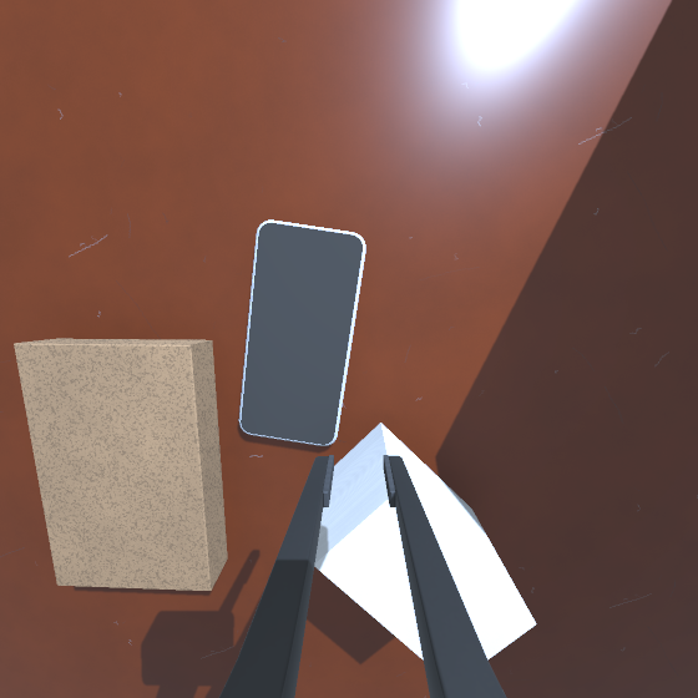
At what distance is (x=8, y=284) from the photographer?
19.1 centimetres

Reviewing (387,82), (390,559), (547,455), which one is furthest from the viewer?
(547,455)

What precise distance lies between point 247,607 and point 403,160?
1.140 ft

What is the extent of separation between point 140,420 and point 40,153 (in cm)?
18.0

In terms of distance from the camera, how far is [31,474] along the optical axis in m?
0.21

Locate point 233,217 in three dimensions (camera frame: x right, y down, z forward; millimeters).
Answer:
(-74, -84, 179)

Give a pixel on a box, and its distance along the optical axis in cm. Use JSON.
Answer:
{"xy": [127, 460], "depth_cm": 17.9}

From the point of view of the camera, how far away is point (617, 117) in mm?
164

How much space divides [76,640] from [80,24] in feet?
1.47

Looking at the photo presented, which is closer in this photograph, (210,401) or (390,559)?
(390,559)

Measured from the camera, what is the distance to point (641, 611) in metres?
0.21

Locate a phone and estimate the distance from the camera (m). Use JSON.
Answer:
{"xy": [299, 330], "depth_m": 0.181}

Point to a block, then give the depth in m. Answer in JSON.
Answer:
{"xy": [378, 552], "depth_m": 0.128}

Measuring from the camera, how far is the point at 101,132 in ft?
0.57

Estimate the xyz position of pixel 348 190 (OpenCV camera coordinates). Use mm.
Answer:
(0, -99, 175)

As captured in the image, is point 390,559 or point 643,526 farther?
point 643,526

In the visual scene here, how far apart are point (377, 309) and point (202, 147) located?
148 millimetres

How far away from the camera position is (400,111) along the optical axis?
167 millimetres

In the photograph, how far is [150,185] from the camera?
0.583 ft

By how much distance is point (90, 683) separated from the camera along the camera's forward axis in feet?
0.79
